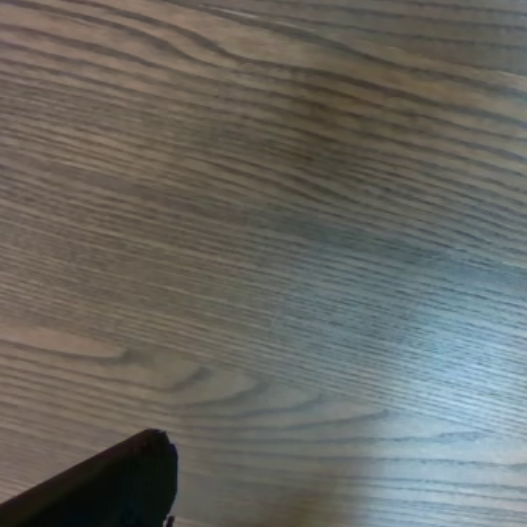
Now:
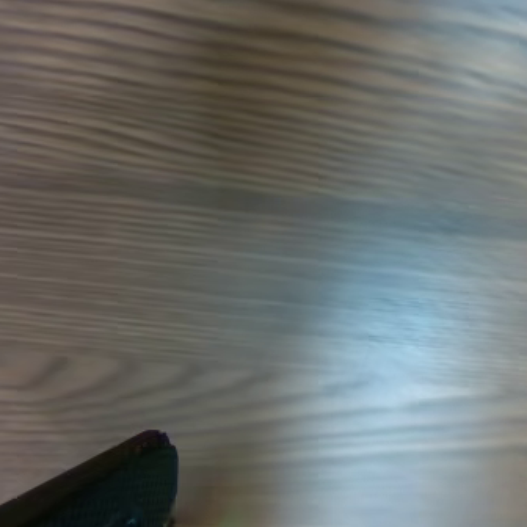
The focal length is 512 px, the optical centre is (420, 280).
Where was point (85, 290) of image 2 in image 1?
[242, 313]
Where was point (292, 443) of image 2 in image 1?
[394, 481]
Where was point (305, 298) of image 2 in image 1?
[439, 349]
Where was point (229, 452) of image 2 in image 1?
[333, 480]
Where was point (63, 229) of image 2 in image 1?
[237, 258]
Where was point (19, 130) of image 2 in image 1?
[223, 170]
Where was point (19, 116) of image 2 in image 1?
[226, 158]
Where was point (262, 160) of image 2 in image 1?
[430, 219]
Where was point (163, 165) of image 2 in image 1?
[340, 213]
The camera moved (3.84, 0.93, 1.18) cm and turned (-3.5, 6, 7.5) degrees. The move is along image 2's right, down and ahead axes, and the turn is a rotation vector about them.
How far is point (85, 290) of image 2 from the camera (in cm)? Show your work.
Same point in image 1: (242, 313)
Lens distortion: small
With the camera's turn undone = (242, 313) rotated by (3.5, -6, -7.5) degrees = (184, 310)
Disparity in x = 184 − 85 = 99 px
Pixels from centre = 184 − 420 = -236 px
Depth = (focal length × move right − pixels from centre × move ahead) ÷ disparity = (512 × 3.84 − (-236) × 1.18) ÷ 99 = (1966.08 − (-278.48)) ÷ 99 = 2244.56 ÷ 99 = 22.7 cm
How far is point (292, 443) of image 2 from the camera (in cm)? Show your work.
Same point in image 1: (394, 481)
Lens distortion: small
With the camera's turn undone = (394, 481) rotated by (3.5, -6, -7.5) degrees = (365, 452)
Disparity in x = 365 − 292 = 73 px
Pixels from centre = 365 − 420 = -55 px
Depth = (focal length × move right − pixels from centre × move ahead) ÷ disparity = (512 × 3.84 − (-55) × 1.18) ÷ 73 = (1966.08 − (-64.9)) ÷ 73 = 2030.98 ÷ 73 = 27.8 cm
